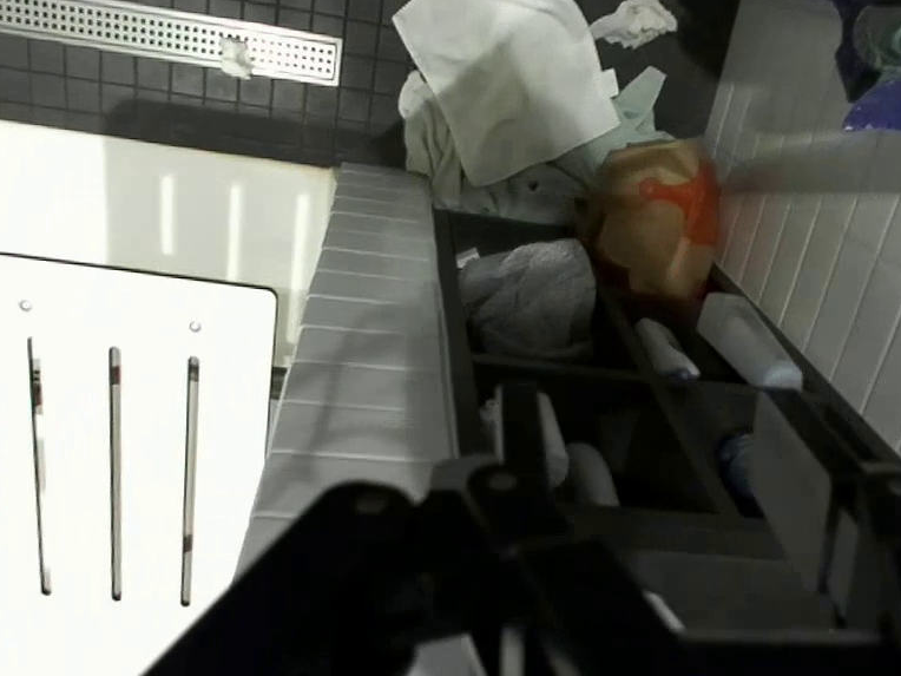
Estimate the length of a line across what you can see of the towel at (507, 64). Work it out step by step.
Actual size ≈ 27.0 cm
Endpoints: (435, 99), (587, 27)
Apparent size = √((587 - 435)² + (99 - 27)²) = 168 px
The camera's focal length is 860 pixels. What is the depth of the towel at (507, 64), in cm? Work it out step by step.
Distance from the camera = focal length · actual size / apparent size = 860 · 27.0 / 168 = 138.2 cm
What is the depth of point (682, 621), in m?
0.677
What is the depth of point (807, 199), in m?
1.103
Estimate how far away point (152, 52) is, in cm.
135.9
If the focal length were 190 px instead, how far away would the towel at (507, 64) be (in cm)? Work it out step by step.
Distance from the camera = focal length · actual size / apparent size = 190 · 27.0 / 168 = 30.5 cm
